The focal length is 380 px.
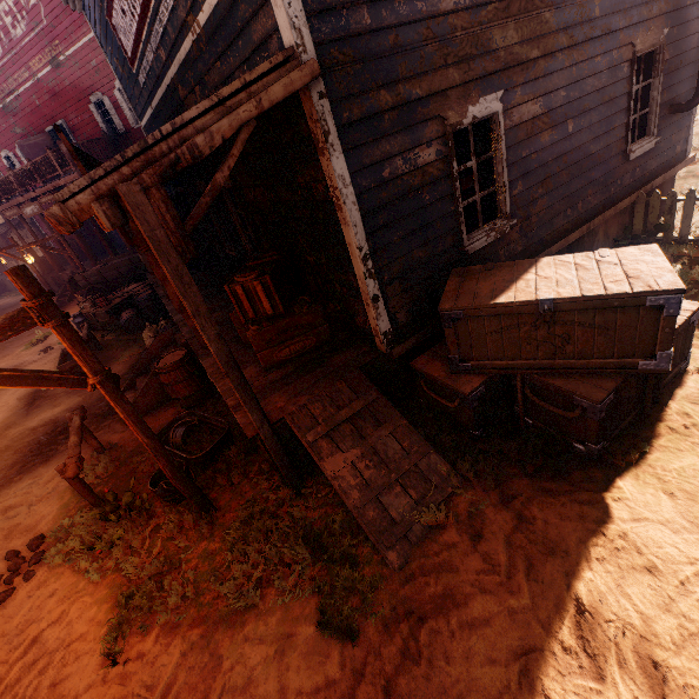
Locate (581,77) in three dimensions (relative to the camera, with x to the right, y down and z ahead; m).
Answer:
(3.27, -3.83, 5.18)

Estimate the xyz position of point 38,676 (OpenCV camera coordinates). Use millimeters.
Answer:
(-3049, 3201, 3795)

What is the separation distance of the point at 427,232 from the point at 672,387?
3435mm

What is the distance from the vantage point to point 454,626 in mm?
2890

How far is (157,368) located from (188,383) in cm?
57

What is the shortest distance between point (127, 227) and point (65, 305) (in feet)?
42.5

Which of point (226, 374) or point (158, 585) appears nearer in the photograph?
point (226, 374)

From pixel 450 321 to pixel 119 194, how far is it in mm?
3153

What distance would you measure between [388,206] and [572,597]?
392 cm

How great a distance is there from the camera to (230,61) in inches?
172

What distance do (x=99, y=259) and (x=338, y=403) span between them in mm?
22406

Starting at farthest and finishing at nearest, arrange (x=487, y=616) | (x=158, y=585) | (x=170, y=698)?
(x=158, y=585) > (x=170, y=698) > (x=487, y=616)

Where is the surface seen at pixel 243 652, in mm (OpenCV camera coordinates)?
(-947, 2700, 3406)

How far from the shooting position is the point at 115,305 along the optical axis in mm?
12094

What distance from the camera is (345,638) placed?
3.15 meters

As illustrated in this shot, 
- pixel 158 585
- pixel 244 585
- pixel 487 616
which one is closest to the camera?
pixel 487 616

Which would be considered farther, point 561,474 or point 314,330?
point 314,330

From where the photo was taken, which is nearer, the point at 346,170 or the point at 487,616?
the point at 487,616

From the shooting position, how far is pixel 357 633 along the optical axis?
3.18 meters

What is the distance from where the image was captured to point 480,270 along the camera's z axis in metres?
4.38

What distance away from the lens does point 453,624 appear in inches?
114

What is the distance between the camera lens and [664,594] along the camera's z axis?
2.64m

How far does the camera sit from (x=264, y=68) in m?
3.17
